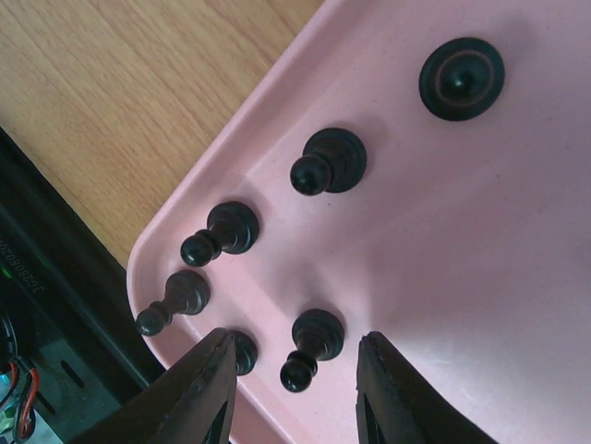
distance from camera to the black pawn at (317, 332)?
Depth: 0.102 m.
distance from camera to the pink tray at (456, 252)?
Depth: 0.087 m.
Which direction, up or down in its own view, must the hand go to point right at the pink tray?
Needs to go up.
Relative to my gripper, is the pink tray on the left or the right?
Going by the photo, right.
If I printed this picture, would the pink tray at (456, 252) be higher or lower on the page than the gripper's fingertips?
The pink tray at (456, 252) is higher in the picture.
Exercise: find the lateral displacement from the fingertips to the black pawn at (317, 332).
Best guess: 0.005 m to the right.
